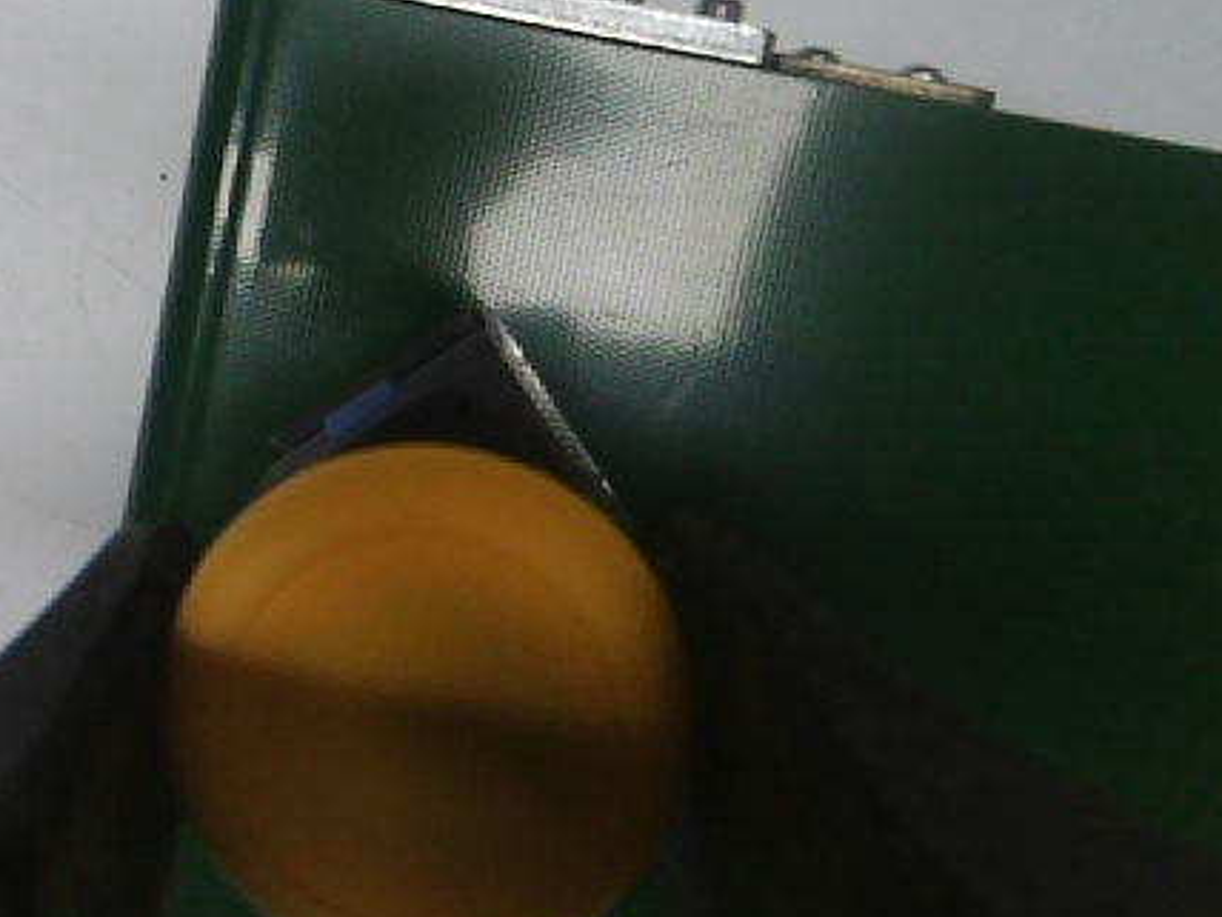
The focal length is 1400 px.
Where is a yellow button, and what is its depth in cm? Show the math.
Location: (423, 704)
Opposite edges: (172, 709), (680, 709)
Apparent size = 680 - 172 = 508 px
Physical size ≈ 3.9 cm
Depth = focal length * physical size / apparent size = 1400 * 3.9 / 508 = 10.7 cm
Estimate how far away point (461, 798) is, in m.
0.103
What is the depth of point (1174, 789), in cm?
20.7
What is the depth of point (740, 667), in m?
0.101
